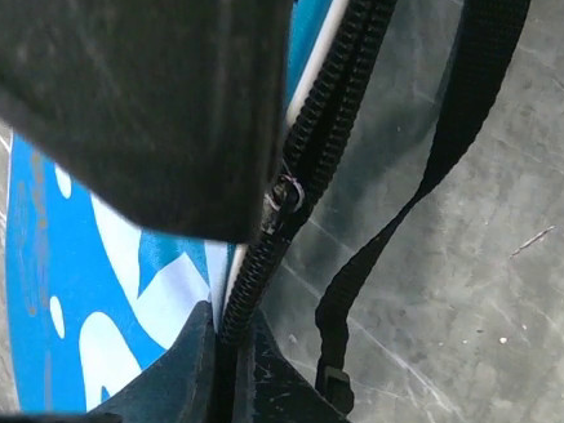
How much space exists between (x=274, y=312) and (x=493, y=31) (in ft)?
0.524

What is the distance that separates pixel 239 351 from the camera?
10.7cm

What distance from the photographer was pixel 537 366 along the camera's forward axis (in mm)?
231

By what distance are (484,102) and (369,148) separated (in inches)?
1.79

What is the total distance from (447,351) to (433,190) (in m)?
0.076

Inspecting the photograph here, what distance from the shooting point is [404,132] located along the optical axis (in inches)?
8.49

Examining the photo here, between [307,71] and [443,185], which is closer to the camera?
[307,71]

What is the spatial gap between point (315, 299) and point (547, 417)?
112mm

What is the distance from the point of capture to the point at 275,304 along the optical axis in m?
0.276

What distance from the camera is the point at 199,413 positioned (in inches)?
2.99

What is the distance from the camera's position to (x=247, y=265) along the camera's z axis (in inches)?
4.31

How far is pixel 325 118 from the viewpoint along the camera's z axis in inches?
3.93

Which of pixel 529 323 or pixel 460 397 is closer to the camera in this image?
pixel 529 323

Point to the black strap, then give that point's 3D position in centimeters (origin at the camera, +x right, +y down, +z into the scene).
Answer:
(456,116), at (6.2, -3.4, 20.5)

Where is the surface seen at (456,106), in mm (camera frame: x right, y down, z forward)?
(62, -37, 204)

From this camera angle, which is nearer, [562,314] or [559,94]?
[559,94]

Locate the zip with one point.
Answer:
[336,79]

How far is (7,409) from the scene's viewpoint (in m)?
0.444

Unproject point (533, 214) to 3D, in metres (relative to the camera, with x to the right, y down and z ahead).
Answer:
(0.092, 0.001, 0.207)
